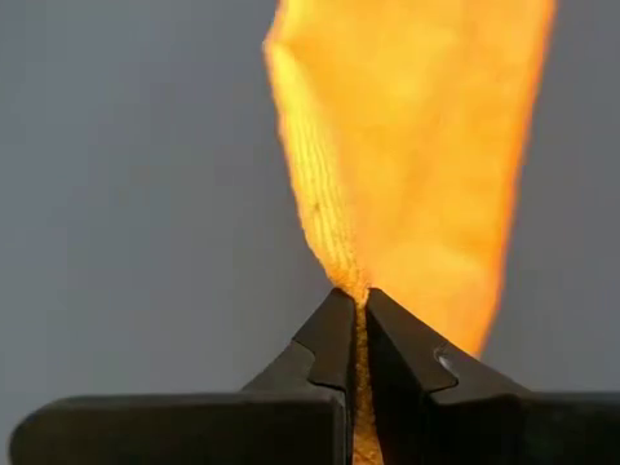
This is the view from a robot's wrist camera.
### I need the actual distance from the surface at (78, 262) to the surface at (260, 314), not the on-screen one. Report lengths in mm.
Around 111 millimeters.

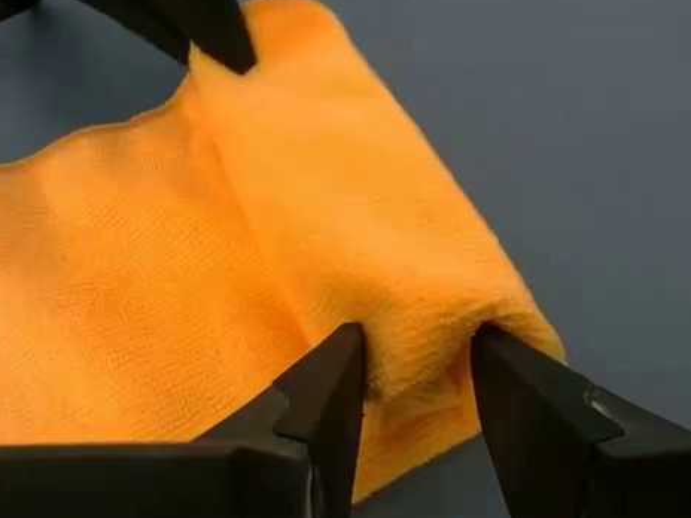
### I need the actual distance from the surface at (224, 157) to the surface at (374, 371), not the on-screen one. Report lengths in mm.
Around 88 millimeters.

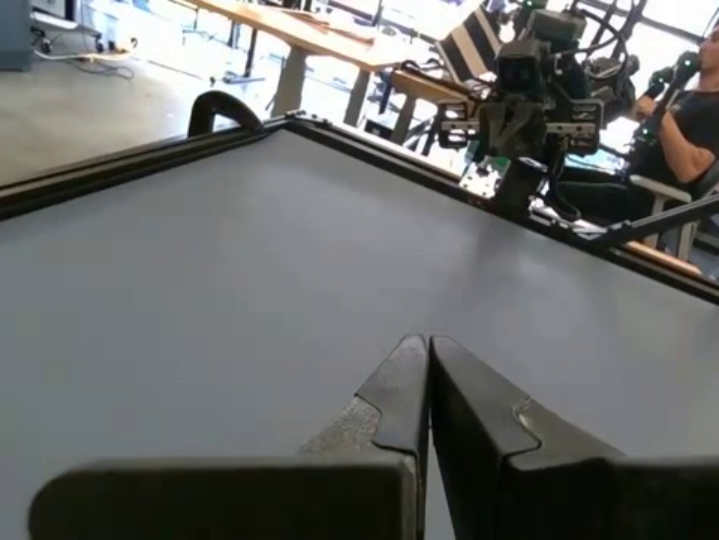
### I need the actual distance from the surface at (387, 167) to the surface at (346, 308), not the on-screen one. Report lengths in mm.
Around 426 millimeters.

